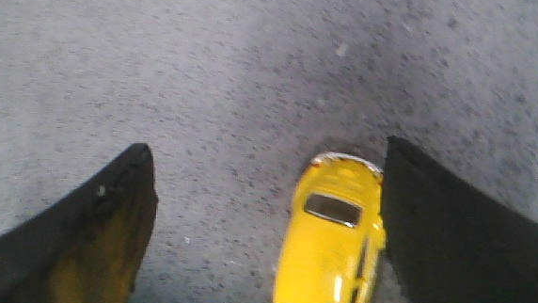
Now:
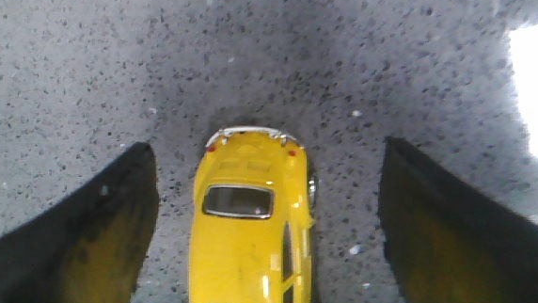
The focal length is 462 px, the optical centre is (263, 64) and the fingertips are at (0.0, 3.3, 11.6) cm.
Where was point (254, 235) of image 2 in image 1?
[341, 238]
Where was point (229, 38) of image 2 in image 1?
[349, 83]
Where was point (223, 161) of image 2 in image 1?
[325, 176]
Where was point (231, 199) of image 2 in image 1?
[328, 206]
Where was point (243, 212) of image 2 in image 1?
[336, 217]
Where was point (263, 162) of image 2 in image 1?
[357, 185]
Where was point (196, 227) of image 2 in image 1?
[294, 221]
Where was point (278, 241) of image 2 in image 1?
[358, 248]
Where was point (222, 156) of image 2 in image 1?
[324, 172]
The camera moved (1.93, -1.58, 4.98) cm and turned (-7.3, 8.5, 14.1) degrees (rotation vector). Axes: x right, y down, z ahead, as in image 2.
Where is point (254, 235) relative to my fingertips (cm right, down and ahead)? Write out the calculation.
Match in image 1: (341, 238)
Lens distortion: small
With the camera's turn undone = (341, 238) rotated by (7.3, -8.5, -14.1) degrees = (301, 157)
Shift in y = 157 − 235 = -78 px
Pixels from centre = 157 − 64 = 93 px
Depth = (focal length × move down − pixels from centre × move ahead) / shift = (462 × (-1.58) − 93 × 4.98) / (-78) = (-729.96 − 463.14) / (-78) = -1193.1 / (-78) = 15.3 cm
Right of the camera = (x − centre x) × depth / focal length = (254 − 263) × 15.3 / 462 = -0.3 cm
Down from the camera = (y − centre y) × depth / focal length = (235 − 64) × 15.3 / 462 = 5.7 cm
Offset = (right, down, depth) − fingertips = (-0.3, 5.7, 15.3) − (0.0, 3.3, 11.6) = (-0.3, 2.4, 3.7) cm
Is that point where the fingertips would close? no
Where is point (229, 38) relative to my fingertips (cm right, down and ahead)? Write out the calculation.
Match in image 1: (349, 83)
Lens distortion: small
With the camera's turn undone = (349, 83) rotated by (7.3, -8.5, -14.1) degrees = (275, 12)
Shift in x = 275 − 229 = 46 px
Pixels from centre = 275 − 263 = 12 px
Depth = (focal length × move right − pixels from centre × move ahead) / shift = (462 × 1.93 − 12 × 4.98) / 46 = (891.66 − 59.76) / 46 = 831.9 / 46 = 18.1 cm
Right of the camera = (x − centre x) × depth / focal length = (229 − 263) × 18.1 / 462 = -1.3 cm
Down from the camera = (y − centre y) × depth / focal length = (38 − 64) × 18.1 / 462 = -1.0 cm
Offset = (right, down, depth) − fingertips = (-1.3, -1.0, 18.1) − (0.0, 3.3, 11.6) = (-1.3, -4.3, 6.5) cm
Is that point where the fingertips would close? no
